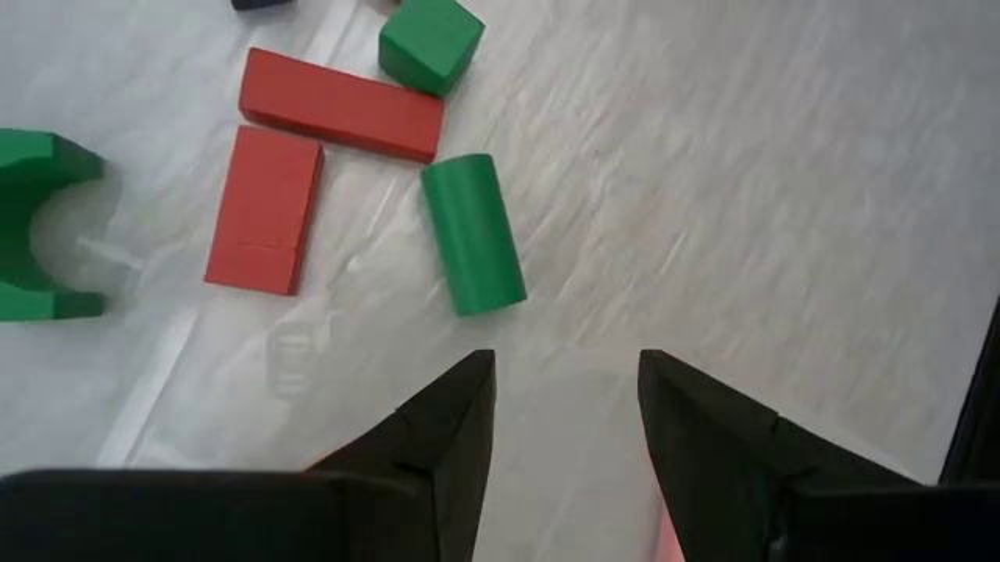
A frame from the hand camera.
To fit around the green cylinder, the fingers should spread 3 cm.
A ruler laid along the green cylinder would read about 6 cm.
